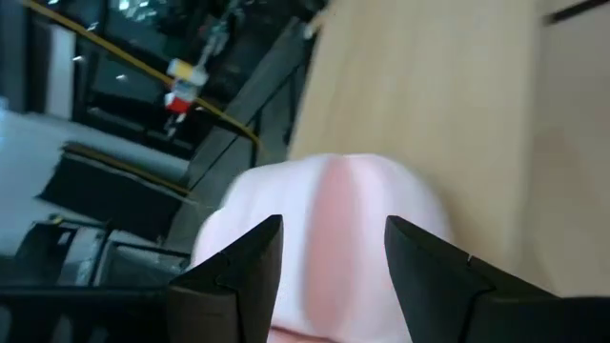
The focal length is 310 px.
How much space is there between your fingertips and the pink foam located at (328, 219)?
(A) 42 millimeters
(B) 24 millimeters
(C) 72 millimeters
(B)
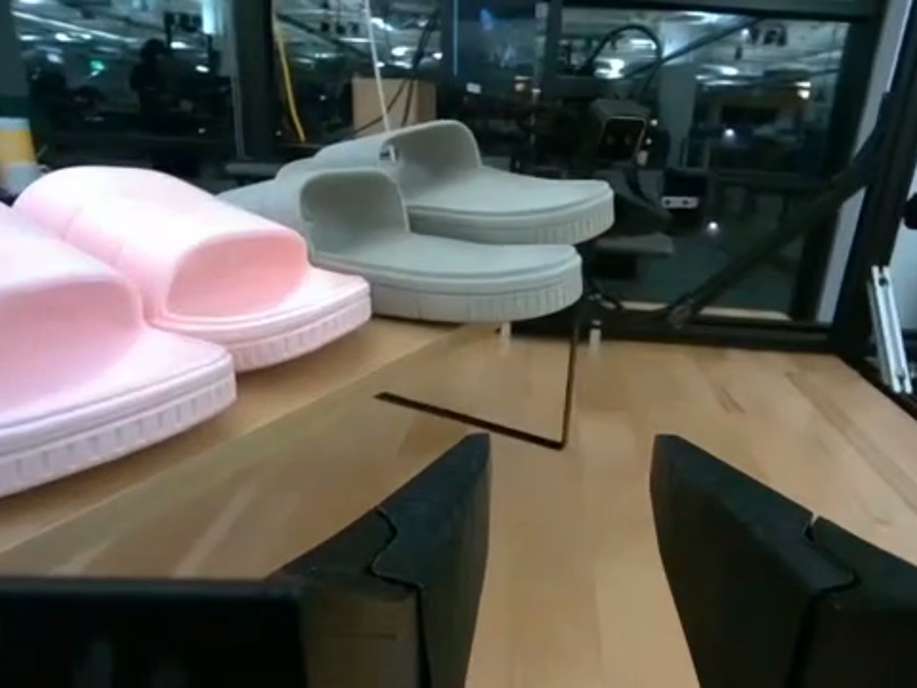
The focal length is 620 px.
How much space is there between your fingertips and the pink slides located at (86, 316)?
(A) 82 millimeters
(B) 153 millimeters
(B)
